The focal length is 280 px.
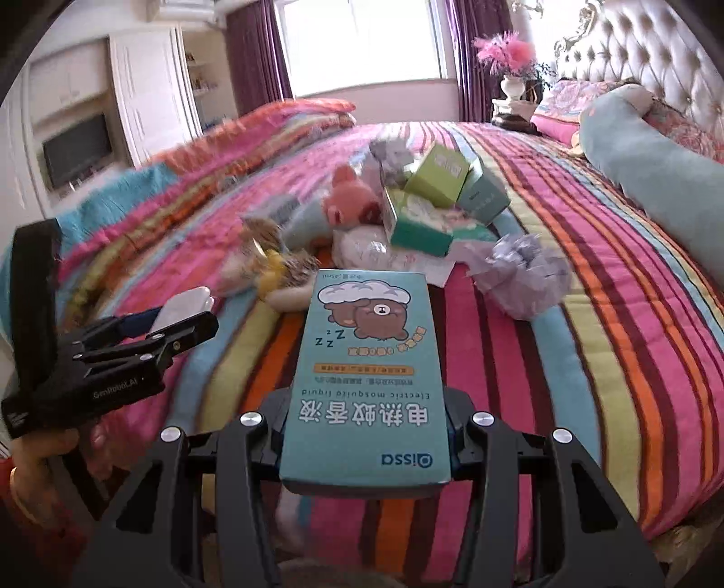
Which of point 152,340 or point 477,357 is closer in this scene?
point 152,340

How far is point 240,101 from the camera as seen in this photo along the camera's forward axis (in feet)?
7.310

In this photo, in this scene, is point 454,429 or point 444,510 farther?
point 444,510

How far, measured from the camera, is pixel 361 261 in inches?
9.01

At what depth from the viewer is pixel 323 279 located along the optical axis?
0.119 meters

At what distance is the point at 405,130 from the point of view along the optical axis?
3.272 feet

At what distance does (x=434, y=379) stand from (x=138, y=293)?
420mm

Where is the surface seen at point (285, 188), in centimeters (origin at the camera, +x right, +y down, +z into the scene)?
(-17.1, -22.0, 51.2)

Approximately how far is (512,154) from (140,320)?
2.661 ft

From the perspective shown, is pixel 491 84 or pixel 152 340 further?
pixel 491 84

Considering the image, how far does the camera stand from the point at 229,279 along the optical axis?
0.254m

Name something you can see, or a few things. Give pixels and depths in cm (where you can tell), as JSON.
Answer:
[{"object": "pink bear", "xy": [353, 199], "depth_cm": 26.3}, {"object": "long blue pillow", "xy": [656, 172]}, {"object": "tufted headboard", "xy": [656, 59]}, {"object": "striped bedspread", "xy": [611, 281]}, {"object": "teal tissue box", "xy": [416, 222], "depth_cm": 22.2}, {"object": "folded quilt", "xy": [294, 112], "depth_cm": 86.6}]

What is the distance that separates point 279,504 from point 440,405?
0.123 metres

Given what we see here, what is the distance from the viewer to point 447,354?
177mm

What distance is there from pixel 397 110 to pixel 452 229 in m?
2.710

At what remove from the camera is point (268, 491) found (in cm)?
12.8

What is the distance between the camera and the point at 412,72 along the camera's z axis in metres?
2.022

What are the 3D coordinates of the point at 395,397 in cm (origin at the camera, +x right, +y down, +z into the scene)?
(0.8, 3.0, 8.1)
